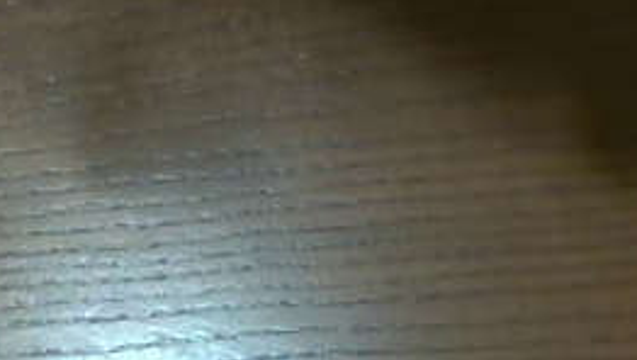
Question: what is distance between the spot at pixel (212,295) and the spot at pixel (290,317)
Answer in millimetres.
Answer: 16 millimetres

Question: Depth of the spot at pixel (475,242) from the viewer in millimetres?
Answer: 151 millimetres

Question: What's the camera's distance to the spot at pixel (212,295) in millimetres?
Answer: 151 millimetres

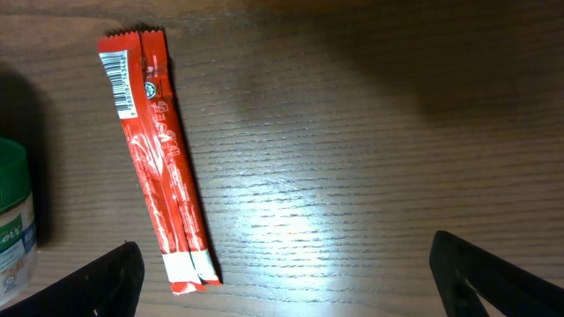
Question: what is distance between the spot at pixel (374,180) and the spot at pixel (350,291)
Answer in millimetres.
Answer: 74 millimetres

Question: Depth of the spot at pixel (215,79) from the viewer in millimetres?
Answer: 143 millimetres

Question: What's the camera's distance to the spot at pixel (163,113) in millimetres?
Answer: 144 millimetres

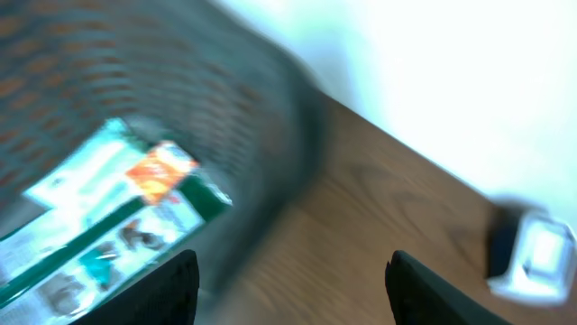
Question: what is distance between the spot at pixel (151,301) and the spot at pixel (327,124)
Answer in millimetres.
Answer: 481 millimetres

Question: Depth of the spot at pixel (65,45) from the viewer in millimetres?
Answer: 325 millimetres

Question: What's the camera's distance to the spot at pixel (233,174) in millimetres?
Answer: 435 millimetres

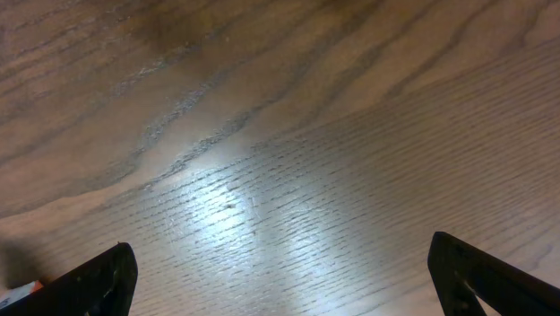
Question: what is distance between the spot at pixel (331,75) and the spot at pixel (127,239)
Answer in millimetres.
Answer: 159 millimetres

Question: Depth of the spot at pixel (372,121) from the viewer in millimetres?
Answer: 167 millimetres

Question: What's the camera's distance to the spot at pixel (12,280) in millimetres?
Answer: 187 millimetres

